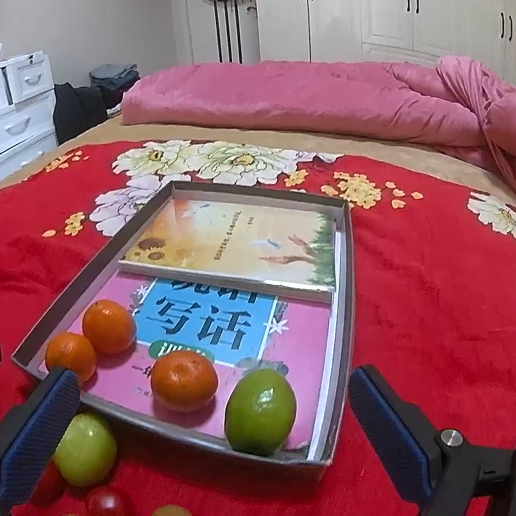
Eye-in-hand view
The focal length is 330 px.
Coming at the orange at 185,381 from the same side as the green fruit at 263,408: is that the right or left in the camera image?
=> right
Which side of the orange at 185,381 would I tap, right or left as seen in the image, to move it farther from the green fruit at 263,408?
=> right
